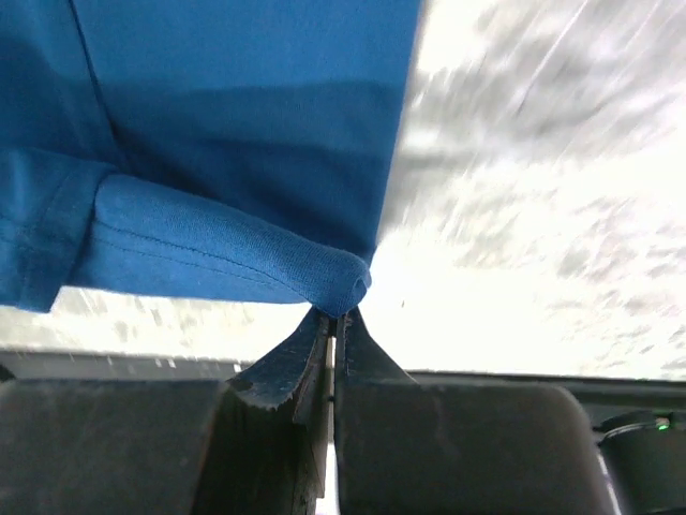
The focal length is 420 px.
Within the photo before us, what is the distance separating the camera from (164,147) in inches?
7.13

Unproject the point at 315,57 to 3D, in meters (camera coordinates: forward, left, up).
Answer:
(0.154, 0.013, 0.072)

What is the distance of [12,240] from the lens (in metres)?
0.13

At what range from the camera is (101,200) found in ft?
0.48

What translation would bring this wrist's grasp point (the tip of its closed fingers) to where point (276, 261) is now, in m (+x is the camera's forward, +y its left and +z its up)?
(-0.014, 0.019, 0.017)

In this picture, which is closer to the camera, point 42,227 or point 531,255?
point 42,227

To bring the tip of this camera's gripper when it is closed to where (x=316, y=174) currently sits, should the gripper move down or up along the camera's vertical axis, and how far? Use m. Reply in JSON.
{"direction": "up", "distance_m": 0.054}

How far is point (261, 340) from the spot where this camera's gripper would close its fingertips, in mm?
156

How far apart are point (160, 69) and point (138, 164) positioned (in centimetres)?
4.6

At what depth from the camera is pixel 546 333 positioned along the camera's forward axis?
0.25 m

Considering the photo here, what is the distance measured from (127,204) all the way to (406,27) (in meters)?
0.12

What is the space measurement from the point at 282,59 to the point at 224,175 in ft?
0.19

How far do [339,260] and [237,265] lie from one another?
3.6cm

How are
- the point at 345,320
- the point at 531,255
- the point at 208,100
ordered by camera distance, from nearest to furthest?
the point at 345,320
the point at 208,100
the point at 531,255

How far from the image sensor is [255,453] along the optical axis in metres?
0.05

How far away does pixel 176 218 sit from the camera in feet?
0.48

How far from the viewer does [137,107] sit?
17.2 centimetres

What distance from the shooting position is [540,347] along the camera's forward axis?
0.26 m

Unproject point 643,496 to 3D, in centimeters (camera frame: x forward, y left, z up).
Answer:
(25.6, -18.0, -14.8)

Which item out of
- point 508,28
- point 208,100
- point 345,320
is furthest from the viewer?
point 208,100

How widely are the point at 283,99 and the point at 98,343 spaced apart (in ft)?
0.84

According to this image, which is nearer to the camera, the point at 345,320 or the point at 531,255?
the point at 345,320

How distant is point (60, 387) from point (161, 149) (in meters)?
0.17

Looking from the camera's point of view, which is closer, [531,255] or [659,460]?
[531,255]

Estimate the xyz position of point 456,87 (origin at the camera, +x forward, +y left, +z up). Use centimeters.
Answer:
(16.0, -4.0, 6.4)

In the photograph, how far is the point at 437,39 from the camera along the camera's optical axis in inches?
5.88

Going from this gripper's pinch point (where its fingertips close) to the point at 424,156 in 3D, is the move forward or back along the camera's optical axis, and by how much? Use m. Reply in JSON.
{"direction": "forward", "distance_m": 0.032}
